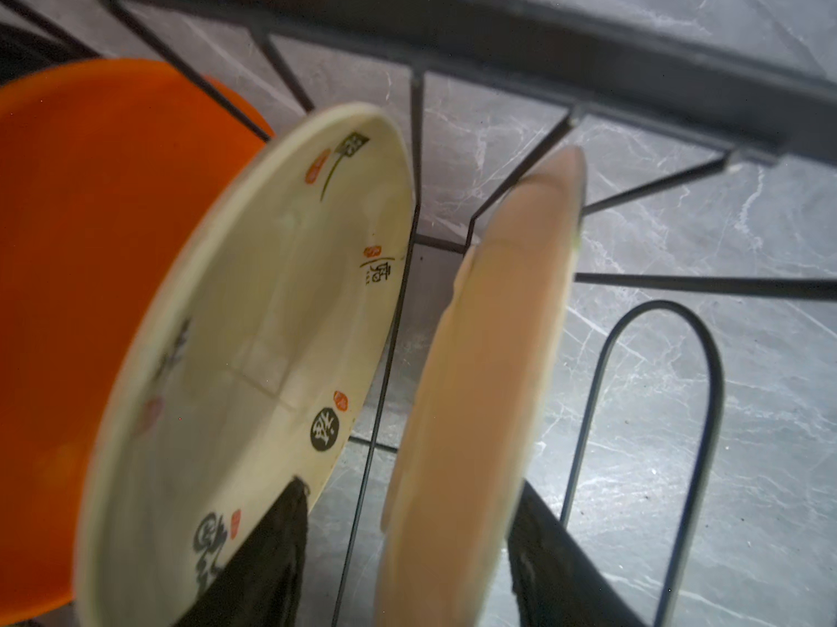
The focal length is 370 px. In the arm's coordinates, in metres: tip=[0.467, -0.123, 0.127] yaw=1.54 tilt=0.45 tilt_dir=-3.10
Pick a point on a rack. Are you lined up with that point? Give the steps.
Rack: at (758, 112)
Spot straight below the gripper: (410, 385)
Gap right in the picture ≈ 0.050 m
Gap up in the picture ≈ 0.075 m
Picture right, in the arm's axes = (cos(yaw), sin(yaw)) = (cos(1.54), sin(1.54)) = (0.031, 1.000)
Picture up, in the arm's axes = (-sin(yaw), cos(yaw)) = (-1.000, 0.031)
Move = gap right · picture right + gap up · picture up = 0.050 · (0.031, 1.000) + 0.075 · (-1.000, 0.031) = (-0.073, 0.052) m
Target = tip + move = (0.467, -0.123) + (-0.073, 0.052) = (0.394, -0.071) m
Length of the move = √((-0.073)² + 0.052²) = 0.090 m
Lined up (within 0.02 m)? 0.090 ≥ 0.02, so no
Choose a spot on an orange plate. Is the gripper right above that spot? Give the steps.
Orange plate: at (54, 193)
Spot straight below the gripper: (410, 385)
Gap right in the picture ≈ -0.083 m
Gap up in the picture ≈ 0.072 m
Picture right, in the arm's axes = (cos(yaw), sin(yaw)) = (cos(1.54), sin(1.54)) = (0.031, 1.000)
Picture up, in the arm's axes = (-sin(yaw), cos(yaw)) = (-1.000, 0.031)
Move = gap right · picture right + gap up · picture up = -0.083 · (0.031, 1.000) + 0.072 · (-1.000, 0.031) = (-0.075, -0.081) m
Target = tip + move = (0.467, -0.123) + (-0.075, -0.081) = (0.392, -0.204) m
Length of the move = √((-0.075)² + (-0.081)²) = 0.110 m
Lined up (within 0.02 m)? 0.110 ≥ 0.02, so no
